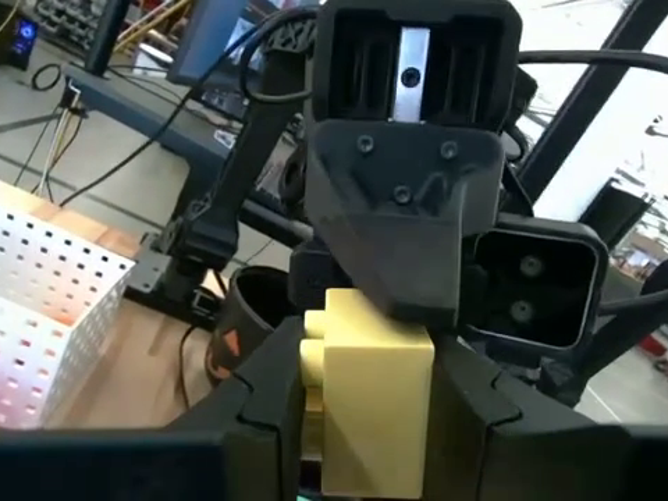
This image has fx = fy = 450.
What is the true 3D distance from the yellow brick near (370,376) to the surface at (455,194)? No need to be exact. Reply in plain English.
6 cm
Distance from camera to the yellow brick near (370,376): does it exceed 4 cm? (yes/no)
yes
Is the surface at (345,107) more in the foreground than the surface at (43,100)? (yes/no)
yes
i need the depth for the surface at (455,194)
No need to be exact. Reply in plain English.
Depth: 12 cm.
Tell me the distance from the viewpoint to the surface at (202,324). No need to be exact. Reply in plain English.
Approximately 64 cm.
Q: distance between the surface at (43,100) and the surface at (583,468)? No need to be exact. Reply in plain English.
Straight line: 461 cm.
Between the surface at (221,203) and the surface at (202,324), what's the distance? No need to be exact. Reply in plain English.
Looks like 18 cm.
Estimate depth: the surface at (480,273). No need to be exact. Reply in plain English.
I'd say 18 cm.
